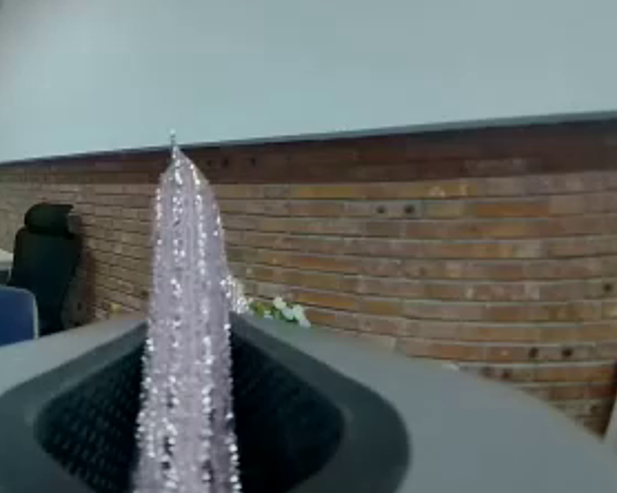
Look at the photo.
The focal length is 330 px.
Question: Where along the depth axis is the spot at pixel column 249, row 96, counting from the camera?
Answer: Around 3.4 feet.

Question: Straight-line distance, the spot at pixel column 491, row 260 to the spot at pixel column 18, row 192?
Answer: Around 8.6 feet.

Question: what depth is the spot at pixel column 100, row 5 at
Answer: Around 4.1 feet.

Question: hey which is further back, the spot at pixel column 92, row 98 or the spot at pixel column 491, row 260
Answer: The spot at pixel column 92, row 98.

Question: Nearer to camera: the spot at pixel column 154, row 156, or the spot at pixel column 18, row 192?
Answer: The spot at pixel column 154, row 156.

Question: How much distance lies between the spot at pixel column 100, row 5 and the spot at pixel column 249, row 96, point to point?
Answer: Around 3.9 feet.

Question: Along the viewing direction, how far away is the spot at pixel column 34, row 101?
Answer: Around 4.8 feet.

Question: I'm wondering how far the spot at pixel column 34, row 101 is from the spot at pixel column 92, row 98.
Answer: Around 2.2 feet.

